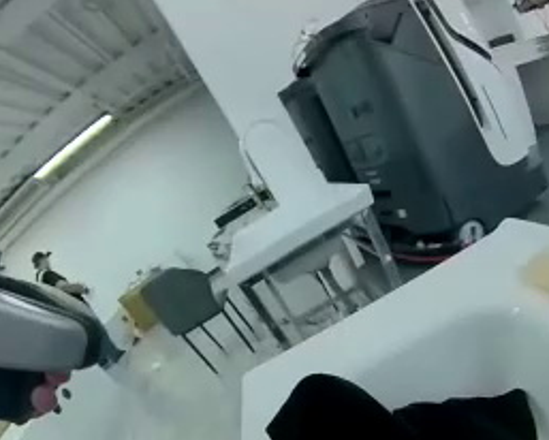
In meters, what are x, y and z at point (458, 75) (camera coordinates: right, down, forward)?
(0.681, -0.602, 1.182)

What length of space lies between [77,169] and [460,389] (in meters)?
5.460

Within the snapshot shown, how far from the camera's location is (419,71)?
117.7 cm

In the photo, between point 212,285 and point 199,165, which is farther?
point 199,165

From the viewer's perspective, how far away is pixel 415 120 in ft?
3.915

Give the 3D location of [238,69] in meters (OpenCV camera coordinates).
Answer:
(-0.185, -0.755, 1.674)

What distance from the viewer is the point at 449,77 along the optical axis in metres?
1.182

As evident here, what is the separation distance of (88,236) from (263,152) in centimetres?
421.6

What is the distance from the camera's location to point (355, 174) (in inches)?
65.18

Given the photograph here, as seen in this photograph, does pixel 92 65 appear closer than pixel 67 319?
No

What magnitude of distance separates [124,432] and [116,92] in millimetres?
3744

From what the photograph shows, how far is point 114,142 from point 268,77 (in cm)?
378.8

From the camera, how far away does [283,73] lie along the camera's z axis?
91.44 inches

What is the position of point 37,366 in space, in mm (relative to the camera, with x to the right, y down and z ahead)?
(-112, 58, 124)

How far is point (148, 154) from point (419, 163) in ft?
14.365

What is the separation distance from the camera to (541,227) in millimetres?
305

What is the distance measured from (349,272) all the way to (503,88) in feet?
3.755

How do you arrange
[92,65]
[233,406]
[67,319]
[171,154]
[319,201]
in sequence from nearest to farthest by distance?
1. [67,319]
2. [319,201]
3. [233,406]
4. [92,65]
5. [171,154]

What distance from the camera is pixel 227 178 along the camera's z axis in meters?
4.946

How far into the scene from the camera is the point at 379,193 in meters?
1.468

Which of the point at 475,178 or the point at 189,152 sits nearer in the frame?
the point at 475,178

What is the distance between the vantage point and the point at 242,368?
80.68 inches

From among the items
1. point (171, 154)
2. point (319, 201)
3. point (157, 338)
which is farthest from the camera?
point (171, 154)
